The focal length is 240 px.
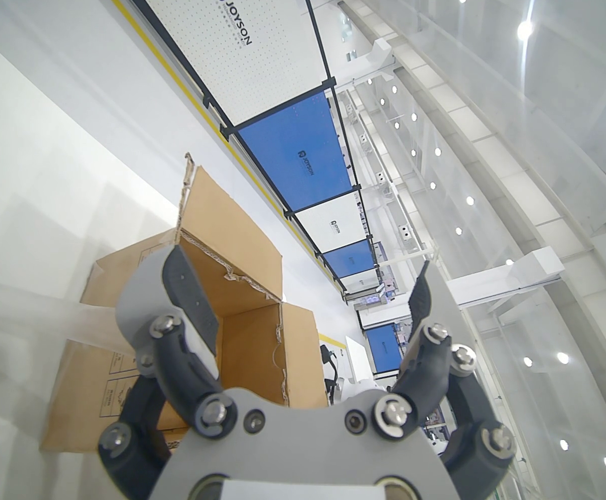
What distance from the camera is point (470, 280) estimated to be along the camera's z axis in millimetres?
6314

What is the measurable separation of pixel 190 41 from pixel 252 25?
1.566ft

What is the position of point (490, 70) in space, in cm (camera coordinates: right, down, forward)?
(533.2, -512.9, 630.4)

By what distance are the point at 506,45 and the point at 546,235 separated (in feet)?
16.71

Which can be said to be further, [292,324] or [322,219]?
[322,219]

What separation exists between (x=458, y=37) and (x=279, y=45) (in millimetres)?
8598

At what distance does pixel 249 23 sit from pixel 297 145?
1124mm

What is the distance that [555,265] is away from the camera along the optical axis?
5314mm

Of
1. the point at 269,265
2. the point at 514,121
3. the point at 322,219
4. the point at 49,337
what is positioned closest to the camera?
the point at 49,337

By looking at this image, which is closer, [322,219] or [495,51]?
[322,219]

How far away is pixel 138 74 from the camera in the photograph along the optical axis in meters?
1.43

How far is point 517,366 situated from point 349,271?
6.62m

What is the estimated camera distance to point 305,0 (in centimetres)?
167.9

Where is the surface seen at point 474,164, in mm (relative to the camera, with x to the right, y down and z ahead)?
(5388, -2689, 7303)

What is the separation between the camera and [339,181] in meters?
3.14

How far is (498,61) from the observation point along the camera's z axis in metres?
5.99

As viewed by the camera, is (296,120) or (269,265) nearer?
(269,265)

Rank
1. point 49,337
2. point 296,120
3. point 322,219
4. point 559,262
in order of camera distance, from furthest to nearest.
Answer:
point 559,262 > point 322,219 > point 296,120 > point 49,337

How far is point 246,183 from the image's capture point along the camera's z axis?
8.348 feet

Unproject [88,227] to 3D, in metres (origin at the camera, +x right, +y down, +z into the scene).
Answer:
(-0.324, -0.034, 0.354)

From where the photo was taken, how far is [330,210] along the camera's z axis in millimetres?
3585

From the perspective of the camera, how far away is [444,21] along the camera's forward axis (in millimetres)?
7037

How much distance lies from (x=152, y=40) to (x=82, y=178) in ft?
6.70
